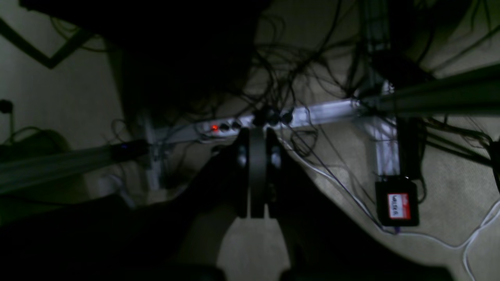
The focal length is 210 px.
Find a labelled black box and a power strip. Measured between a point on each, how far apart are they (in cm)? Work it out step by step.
Labelled black box: at (397, 203), depth ~ 61.4 cm
Power strip: at (219, 128), depth ~ 68.5 cm
Offset in the image plane ~ 57.4 cm
Depth offset = 68.5 - 61.4 = 7.1 cm
Distance = sqrt(offset in the image plane**2 + depth offset**2) = sqrt(57.4**2 + 7.1**2) = 57.8 cm
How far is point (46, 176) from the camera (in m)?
0.473
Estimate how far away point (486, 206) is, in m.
0.646
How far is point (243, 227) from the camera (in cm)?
82.3
